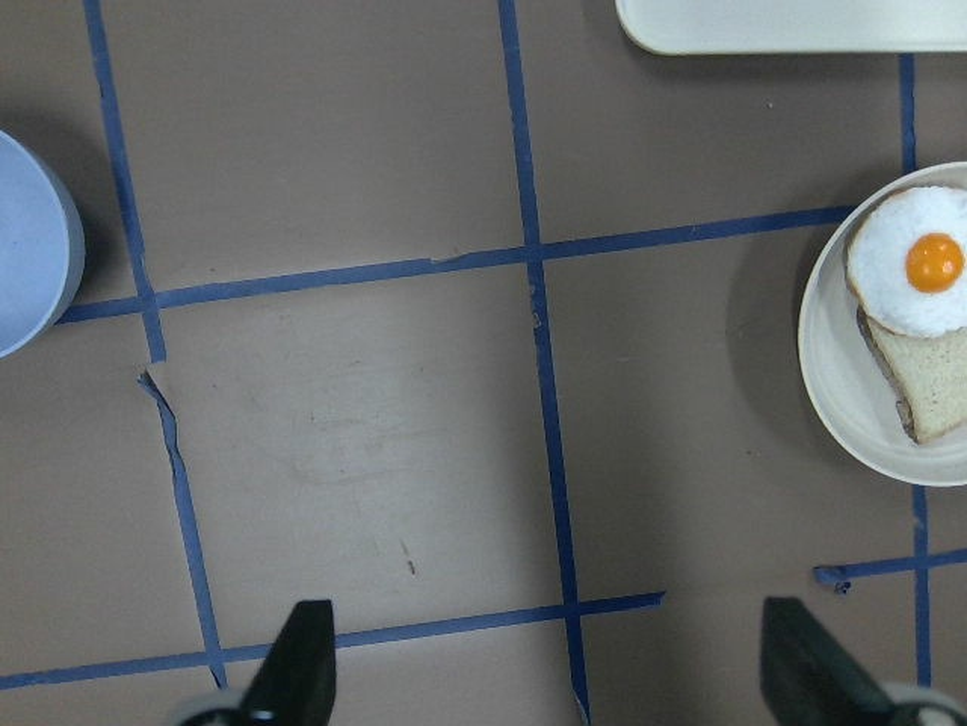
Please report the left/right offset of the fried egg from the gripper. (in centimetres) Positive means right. 23.3
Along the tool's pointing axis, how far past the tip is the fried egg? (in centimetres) 26.9
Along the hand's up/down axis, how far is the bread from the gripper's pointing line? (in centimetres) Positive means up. 2.4
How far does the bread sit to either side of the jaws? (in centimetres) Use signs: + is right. 25.8
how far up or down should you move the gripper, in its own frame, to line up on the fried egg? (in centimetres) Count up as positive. 9.2
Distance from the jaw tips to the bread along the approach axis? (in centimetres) 28.2
